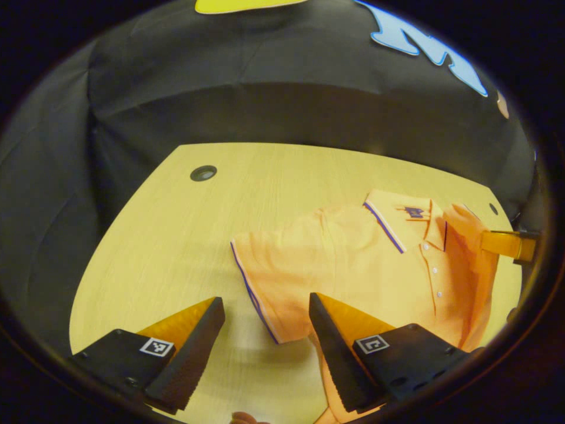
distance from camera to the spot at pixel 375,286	21 cm.
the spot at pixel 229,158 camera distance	42 cm.
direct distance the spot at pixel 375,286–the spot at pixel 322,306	14 cm.
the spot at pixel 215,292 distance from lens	20 cm.
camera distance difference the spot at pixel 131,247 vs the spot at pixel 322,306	11 cm.
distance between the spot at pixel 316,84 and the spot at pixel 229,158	29 cm.
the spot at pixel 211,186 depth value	34 cm.
